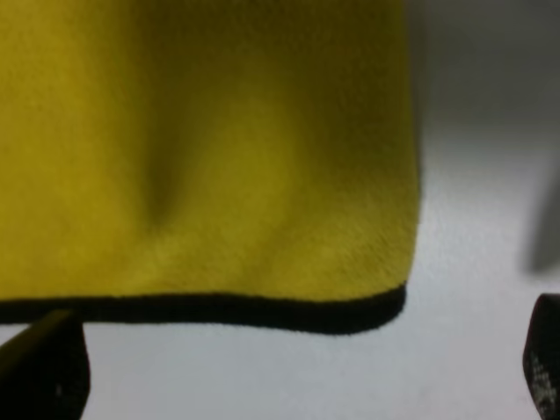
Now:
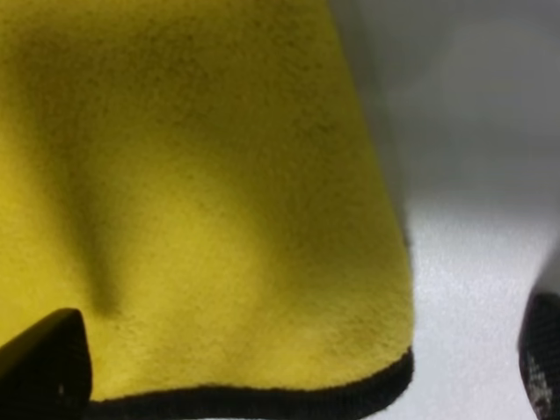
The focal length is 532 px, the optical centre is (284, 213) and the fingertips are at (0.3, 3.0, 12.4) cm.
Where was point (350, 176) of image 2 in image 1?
[389, 118]
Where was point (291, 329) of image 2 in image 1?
[311, 247]
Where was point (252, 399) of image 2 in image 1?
[261, 309]
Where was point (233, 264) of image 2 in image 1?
[267, 187]
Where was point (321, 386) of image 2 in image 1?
[327, 299]
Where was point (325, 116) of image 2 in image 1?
[380, 59]
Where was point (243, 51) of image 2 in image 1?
out of view
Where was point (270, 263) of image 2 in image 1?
[303, 186]
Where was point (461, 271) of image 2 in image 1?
[460, 226]
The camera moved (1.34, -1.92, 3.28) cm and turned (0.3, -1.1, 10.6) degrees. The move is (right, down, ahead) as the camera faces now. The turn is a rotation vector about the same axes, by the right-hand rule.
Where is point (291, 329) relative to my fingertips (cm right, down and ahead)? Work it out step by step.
In image 1: (311, 247)
Lens distortion: small
Without the rotation = (311, 247) rotated by (-0.3, 1.1, -10.6) degrees = (327, 243)
Shift in y = 243 - 329 = -86 px
Pixels from centre = 243 - 213 = 30 px
Depth = (focal length × move down - pixels from centre × move ahead) / shift = (532 × (-1.92) - 30 × 3.28) / (-86) = (-1021.44 - 98.4) / (-86) = -1119.84 / (-86) = 13.0 cm
Right of the camera = (x - centre x) × depth / focal length = (291 - 284) × 13.0 / 532 = 0.2 cm
Down from the camera = (y - centre y) × depth / focal length = (329 - 213) × 13.0 / 532 = 2.8 cm
Offset = (right, down, depth) - fingertips = (0.2, 2.8, 13.0) - (0.3, 3.0, 12.4) = (-0.1, -0.2, 0.6) cm
Would closing now pinch that exact spot? maybe
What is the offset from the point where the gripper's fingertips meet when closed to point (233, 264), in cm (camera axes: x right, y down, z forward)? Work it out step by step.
In image 1: (267, 187)
Lens distortion: small
Without the rotation = (267, 187) rotated by (-0.3, 1.1, -10.6) degrees = (273, 192)
Shift in y = 192 - 264 = -72 px
Pixels from centre = 192 - 213 = -21 px
Depth = (focal length × move down - pixels from centre × move ahead) / shift = (532 × (-1.92) - (-21) × 3.28) / (-72) = (-1021.44 - (-68.88)) / (-72) = -952.56 / (-72) = 13.2 cm
Right of the camera = (x - centre x) × depth / focal length = (233 - 284) × 13.2 / 532 = -1.3 cm
Down from the camera = (y - centre y) × depth / focal length = (264 - 213) × 13.2 / 532 = 1.3 cm
Offset = (right, down, depth) - fingertips = (-1.3, 1.3, 13.2) - (0.3, 3.0, 12.4) = (-1.6, -1.7, 0.8) cm
Would closing now pinch that exact spot? maybe
